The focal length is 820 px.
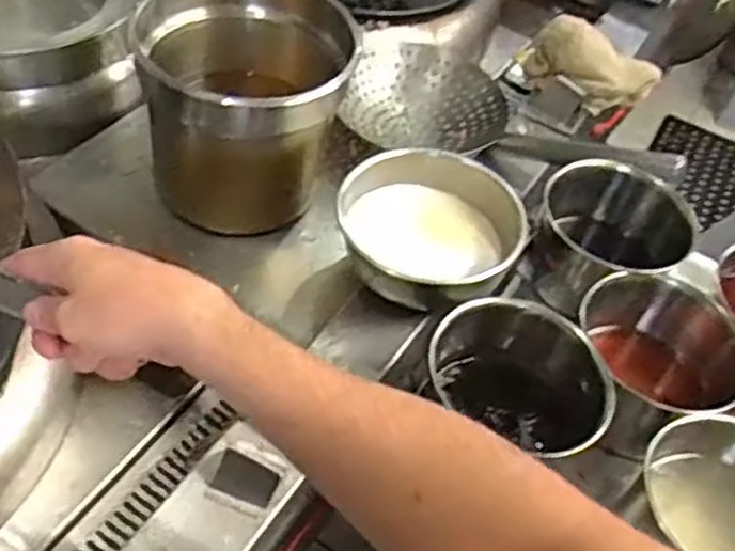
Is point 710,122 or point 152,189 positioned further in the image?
point 710,122

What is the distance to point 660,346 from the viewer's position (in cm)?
86.3

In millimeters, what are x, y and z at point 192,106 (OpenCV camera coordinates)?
(-170, -165, 782)

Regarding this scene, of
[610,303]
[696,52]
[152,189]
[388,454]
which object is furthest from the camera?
[696,52]

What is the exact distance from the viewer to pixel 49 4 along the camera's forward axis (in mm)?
1003

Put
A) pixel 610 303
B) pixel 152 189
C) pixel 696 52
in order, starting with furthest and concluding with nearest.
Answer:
1. pixel 696 52
2. pixel 152 189
3. pixel 610 303

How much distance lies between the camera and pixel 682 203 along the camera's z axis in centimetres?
85.8

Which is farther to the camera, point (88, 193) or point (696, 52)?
point (696, 52)

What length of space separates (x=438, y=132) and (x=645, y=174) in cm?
27.9

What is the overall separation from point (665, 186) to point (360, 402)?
578 mm

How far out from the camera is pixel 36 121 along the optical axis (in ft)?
3.208

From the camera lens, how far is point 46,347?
44.6 cm

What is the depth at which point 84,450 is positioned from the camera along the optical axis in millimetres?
756

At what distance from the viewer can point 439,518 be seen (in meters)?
0.382

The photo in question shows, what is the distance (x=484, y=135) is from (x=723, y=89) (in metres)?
1.520

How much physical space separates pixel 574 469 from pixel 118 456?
428mm

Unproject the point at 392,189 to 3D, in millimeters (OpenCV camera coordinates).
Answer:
(25, -87, 831)

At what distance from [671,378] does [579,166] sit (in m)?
0.233

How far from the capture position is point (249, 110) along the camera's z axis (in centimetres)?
78.8

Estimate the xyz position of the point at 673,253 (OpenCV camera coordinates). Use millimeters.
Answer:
(317, -23, 874)

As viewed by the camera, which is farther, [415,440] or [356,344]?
[356,344]

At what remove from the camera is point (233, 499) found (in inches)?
26.85

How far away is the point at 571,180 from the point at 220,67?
389mm
